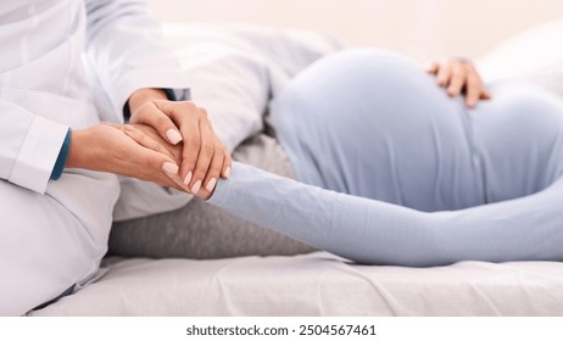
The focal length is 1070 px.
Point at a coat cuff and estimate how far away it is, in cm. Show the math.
Location: (38, 154)
Edges: (24, 186), (53, 121)
Apparent size = sqrt((53 - 24)^2 + (186 - 121)^2) = 71 px
Actual size ≈ 9.5 cm
Depth = focal length * actual size / apparent size = 1070 * 9.5 / 71 = 143.2 cm
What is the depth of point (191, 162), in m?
1.44
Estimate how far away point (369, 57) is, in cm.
182.9
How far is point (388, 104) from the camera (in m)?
1.75
